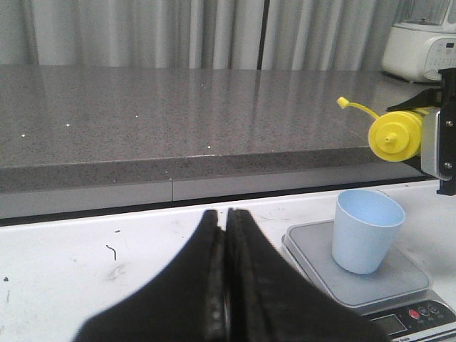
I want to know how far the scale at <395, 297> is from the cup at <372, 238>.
76 mm
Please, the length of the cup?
102 mm
